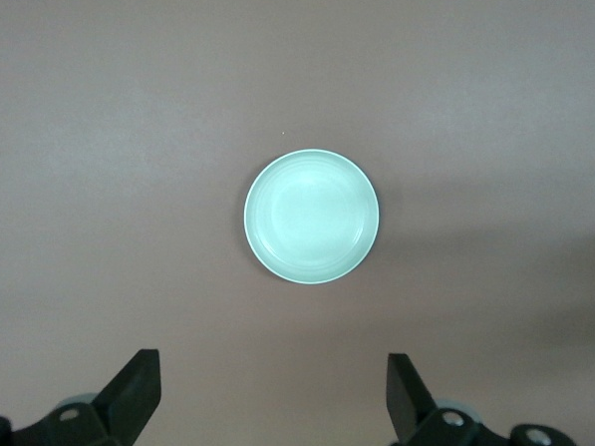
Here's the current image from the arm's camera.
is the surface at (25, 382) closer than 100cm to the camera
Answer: yes
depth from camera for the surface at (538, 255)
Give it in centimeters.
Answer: 54cm
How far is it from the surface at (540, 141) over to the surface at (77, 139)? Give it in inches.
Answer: 25in
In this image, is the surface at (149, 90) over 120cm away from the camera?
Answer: no
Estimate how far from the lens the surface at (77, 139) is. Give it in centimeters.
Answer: 52cm
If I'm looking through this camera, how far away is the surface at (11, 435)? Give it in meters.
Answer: 0.09m
